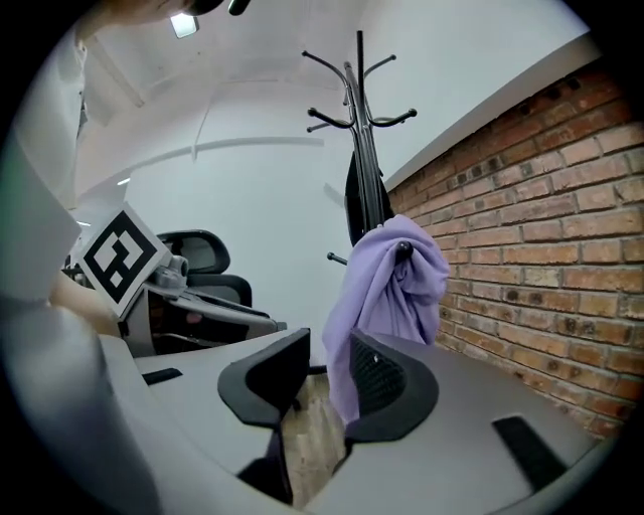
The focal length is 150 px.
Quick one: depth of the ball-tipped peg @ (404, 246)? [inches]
6.3in

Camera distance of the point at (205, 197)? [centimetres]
102.5cm

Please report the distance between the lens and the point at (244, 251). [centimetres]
107.8cm

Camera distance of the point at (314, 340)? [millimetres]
1156mm

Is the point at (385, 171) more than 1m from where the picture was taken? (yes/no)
no

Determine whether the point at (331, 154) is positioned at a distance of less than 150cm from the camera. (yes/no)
yes

